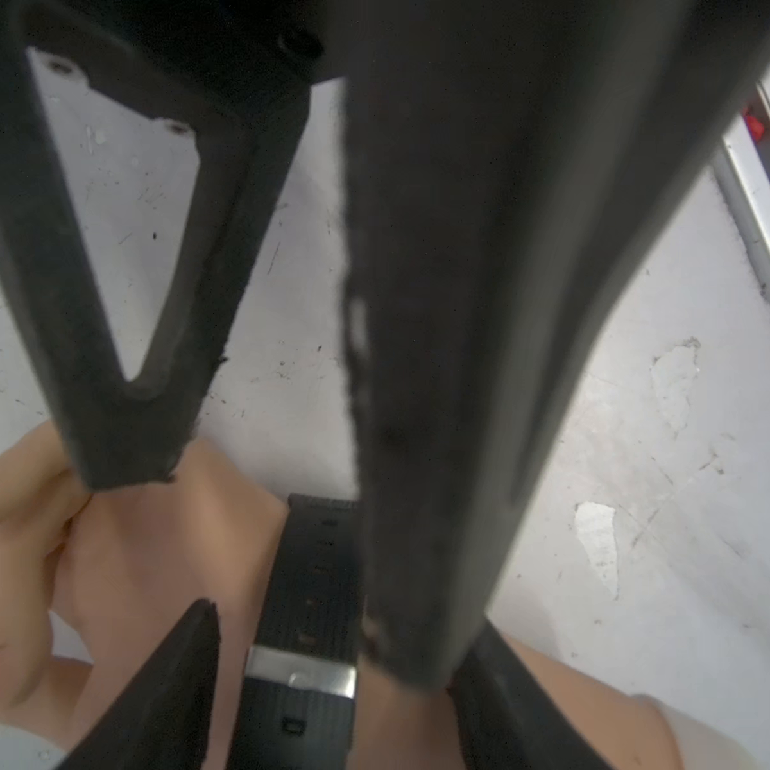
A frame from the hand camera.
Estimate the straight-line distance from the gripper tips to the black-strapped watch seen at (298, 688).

0.015 metres

